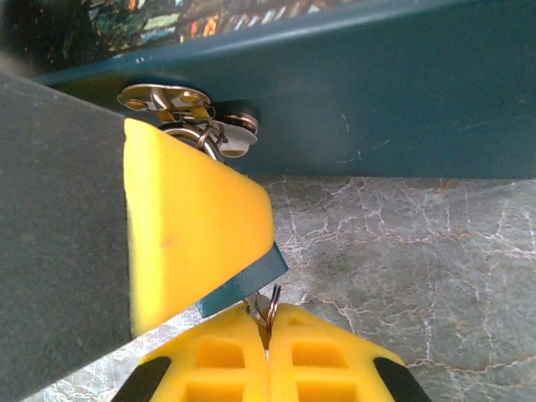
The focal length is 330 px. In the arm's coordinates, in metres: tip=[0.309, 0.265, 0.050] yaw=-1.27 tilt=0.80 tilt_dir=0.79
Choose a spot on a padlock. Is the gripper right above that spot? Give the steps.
Padlock: pixel (249, 281)
Spot straight below the gripper: (272, 321)
Gap right in the picture ≈ 0.004 m
Gap up in the picture ≈ 0.011 m
Picture right, in the arm's axes = (cos(yaw), sin(yaw)) = (cos(-1.27), sin(-1.27)) = (0.296, -0.955)
Picture up, in the arm's axes = (-sin(yaw), cos(yaw)) = (0.955, 0.296)
Move = gap right × picture right + gap up × picture up = 0.004 × (0.296, -0.955) + 0.011 × (0.955, 0.296) = (0.012, -0.001) m
New position = tip + move = (0.309, 0.265) + (0.012, -0.001) = (0.321, 0.264) m
Length of the move = √(0.012² + (-0.001)²) = 0.012 m
Lined up (within 0.02 m)? 0.012 < 0.02, so yes
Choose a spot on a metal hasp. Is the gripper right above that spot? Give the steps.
Metal hasp: pixel (162, 99)
Spot straight below the gripper: (272, 321)
Gap right in the picture ≈ -0.011 m
Gap up in the picture ≈ 0.054 m
Picture right, in the arm's axes = (cos(yaw), sin(yaw)) = (cos(-1.27), sin(-1.27)) = (0.296, -0.955)
Picture up, in the arm's axes = (-sin(yaw), cos(yaw)) = (0.955, 0.296)
Move = gap right × picture right + gap up × picture up = -0.011 × (0.296, -0.955) + 0.054 × (0.955, 0.296) = (0.048, 0.026) m
New position = tip + move = (0.309, 0.265) + (0.048, 0.026) = (0.357, 0.291) m
Length of the move = √(0.048² + 0.026²) = 0.055 m
Lined up (within 0.02 m)? 0.055 ≥ 0.02, so no
